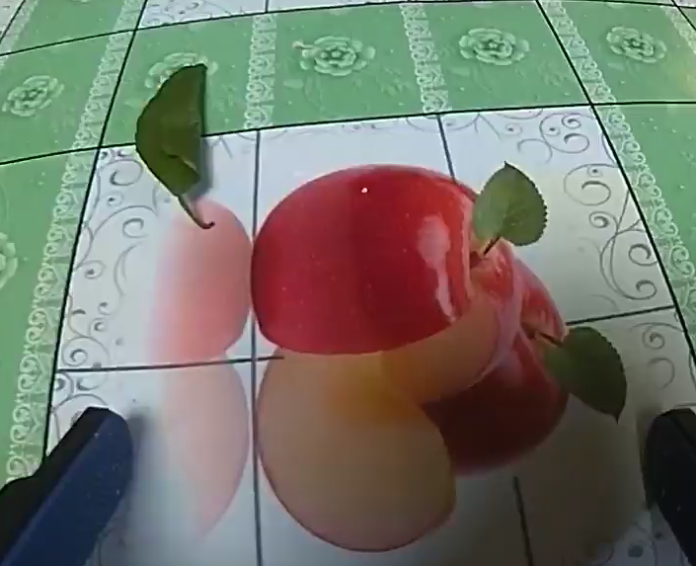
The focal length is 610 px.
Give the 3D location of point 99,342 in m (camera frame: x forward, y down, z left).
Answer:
(0.127, 0.014, 0.055)

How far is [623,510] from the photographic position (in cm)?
10.3

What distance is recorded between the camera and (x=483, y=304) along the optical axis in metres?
0.129

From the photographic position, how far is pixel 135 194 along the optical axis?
0.489 feet

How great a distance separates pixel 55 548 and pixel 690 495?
10.1cm

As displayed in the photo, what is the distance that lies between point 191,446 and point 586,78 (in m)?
0.149

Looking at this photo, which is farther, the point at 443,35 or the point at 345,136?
the point at 443,35

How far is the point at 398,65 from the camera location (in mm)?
172

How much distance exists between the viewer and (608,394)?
0.116 meters

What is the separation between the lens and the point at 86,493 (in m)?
0.090

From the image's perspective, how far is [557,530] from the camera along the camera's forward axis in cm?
10.2

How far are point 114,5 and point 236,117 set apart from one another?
8.9cm

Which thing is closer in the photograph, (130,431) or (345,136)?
(130,431)

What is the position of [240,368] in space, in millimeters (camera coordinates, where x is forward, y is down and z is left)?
(123, 18, 22)

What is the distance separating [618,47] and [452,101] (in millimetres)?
67

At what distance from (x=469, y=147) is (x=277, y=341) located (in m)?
0.071

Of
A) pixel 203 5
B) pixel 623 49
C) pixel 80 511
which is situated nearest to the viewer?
pixel 80 511

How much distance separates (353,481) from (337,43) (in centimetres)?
13.0

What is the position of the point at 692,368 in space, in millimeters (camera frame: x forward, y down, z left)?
(117, 20, -75)

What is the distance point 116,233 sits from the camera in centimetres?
14.3

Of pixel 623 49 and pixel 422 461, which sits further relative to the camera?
pixel 623 49

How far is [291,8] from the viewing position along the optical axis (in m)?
0.191

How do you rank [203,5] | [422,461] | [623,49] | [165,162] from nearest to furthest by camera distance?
[422,461] < [165,162] < [623,49] < [203,5]
